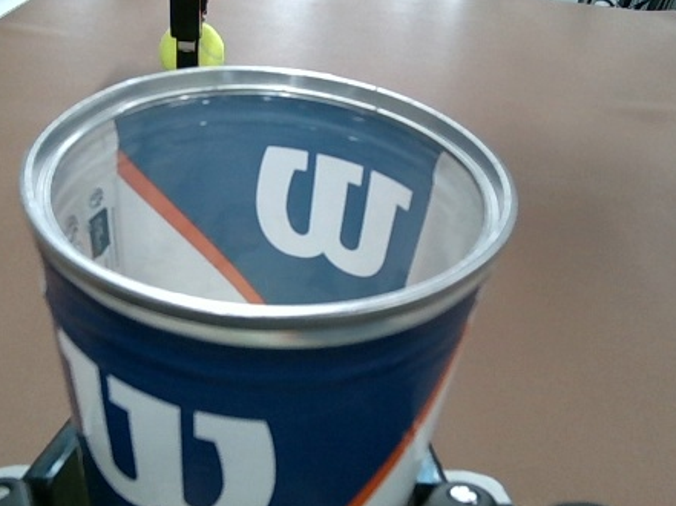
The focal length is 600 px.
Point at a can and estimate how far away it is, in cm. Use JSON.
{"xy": [264, 358], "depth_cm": 7.9}
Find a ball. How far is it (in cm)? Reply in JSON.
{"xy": [213, 48], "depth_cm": 60.5}
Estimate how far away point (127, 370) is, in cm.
8.6
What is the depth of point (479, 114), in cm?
63.2
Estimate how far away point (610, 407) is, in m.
0.322
